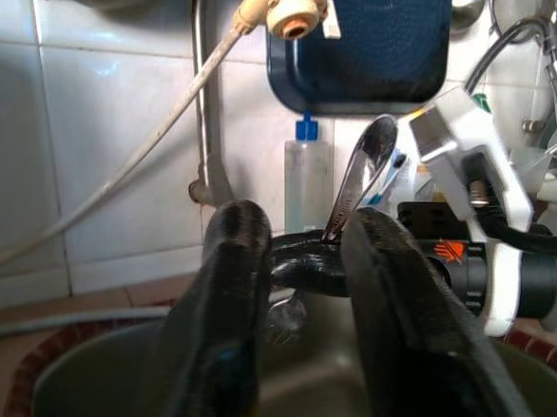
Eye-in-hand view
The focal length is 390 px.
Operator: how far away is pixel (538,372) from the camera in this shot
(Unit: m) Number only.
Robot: 0.356
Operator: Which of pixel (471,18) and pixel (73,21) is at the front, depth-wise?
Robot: pixel (73,21)
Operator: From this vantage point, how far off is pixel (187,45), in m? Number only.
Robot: 0.475
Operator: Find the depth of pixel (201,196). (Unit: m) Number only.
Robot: 0.486
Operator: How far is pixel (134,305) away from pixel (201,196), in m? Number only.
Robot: 0.152
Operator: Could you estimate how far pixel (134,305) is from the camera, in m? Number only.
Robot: 0.426
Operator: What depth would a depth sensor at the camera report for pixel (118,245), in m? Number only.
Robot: 0.462
